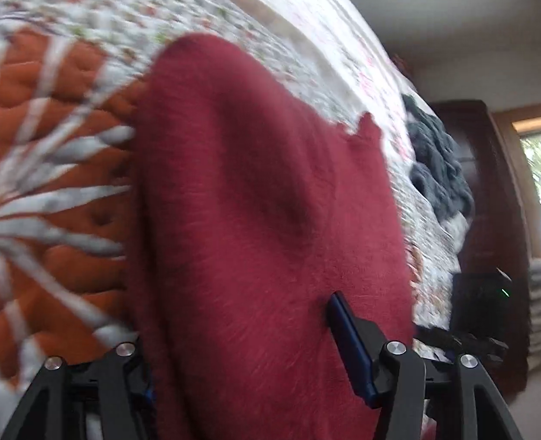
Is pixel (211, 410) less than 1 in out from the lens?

No.

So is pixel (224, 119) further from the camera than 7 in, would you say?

No.

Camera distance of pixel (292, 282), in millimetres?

107 mm.

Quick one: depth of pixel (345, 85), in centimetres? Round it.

39 cm.

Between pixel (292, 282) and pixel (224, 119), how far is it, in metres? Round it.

0.07 m.

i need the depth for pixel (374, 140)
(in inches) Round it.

10 in.

